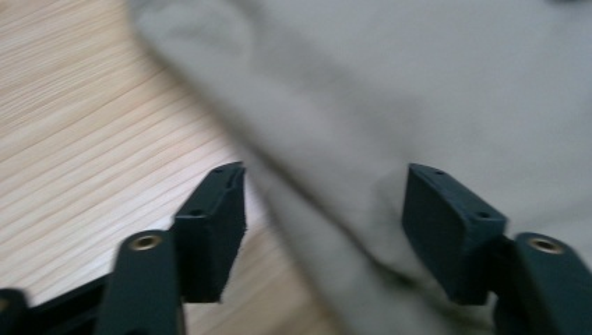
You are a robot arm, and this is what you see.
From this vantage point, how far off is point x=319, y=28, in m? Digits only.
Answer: 0.16
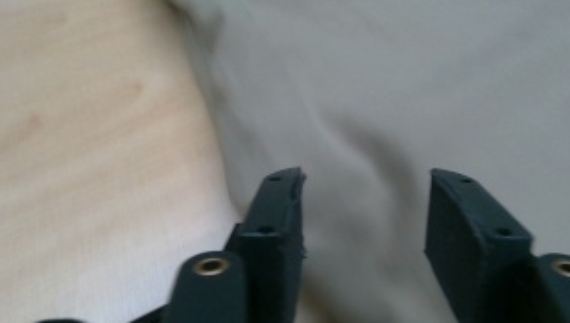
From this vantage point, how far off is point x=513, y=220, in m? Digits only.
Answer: 0.07
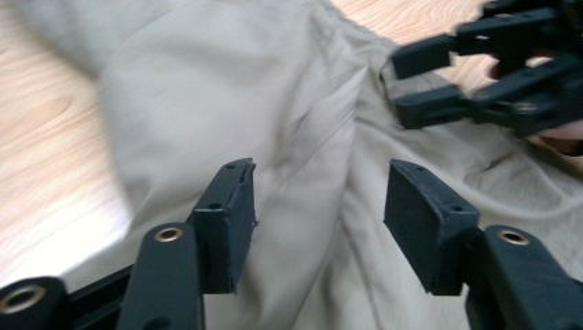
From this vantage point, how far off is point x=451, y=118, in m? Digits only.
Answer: 0.18
